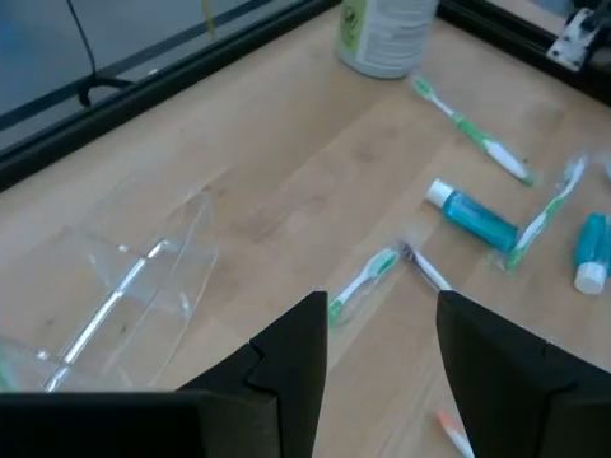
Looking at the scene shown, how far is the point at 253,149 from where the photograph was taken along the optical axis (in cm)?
40.8

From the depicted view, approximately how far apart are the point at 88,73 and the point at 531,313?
1856 millimetres

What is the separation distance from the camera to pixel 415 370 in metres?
0.297

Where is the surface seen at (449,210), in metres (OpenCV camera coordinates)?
(0.133, -0.017, 0.368)

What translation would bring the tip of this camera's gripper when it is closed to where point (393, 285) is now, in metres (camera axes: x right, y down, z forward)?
(0.053, 0.027, 0.228)

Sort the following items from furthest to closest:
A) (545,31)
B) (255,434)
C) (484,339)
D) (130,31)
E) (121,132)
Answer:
(130,31) → (545,31) → (121,132) → (484,339) → (255,434)

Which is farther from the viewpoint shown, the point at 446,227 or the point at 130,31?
the point at 130,31

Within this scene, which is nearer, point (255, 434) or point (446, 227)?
point (255, 434)

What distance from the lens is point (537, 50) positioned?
533mm

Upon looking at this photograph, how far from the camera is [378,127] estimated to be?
0.443 meters

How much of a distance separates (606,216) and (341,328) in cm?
28.6

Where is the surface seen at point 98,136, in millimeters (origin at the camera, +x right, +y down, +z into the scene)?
(-191, -86, 400)

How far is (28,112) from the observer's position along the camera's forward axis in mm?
1558

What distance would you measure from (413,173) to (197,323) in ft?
0.810

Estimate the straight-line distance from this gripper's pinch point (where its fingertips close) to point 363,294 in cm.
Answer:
22.5

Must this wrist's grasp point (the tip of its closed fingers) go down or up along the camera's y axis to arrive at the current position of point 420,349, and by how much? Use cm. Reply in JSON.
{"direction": "down", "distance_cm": 7.2}

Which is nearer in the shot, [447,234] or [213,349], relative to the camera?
[213,349]

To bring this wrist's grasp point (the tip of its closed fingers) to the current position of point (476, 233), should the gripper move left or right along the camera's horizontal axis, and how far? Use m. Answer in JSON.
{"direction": "right", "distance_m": 0.136}

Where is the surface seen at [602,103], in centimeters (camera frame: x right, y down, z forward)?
(39.2, -16.6, 50.8)

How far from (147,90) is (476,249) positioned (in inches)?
13.82

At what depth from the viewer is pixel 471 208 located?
364mm

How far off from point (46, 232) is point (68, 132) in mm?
95

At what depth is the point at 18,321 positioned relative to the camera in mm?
299

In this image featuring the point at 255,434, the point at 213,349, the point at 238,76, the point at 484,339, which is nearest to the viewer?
the point at 255,434

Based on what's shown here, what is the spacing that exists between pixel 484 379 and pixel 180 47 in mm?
2043

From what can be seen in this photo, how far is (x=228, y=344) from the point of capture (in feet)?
0.982

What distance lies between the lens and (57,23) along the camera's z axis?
186.0 cm
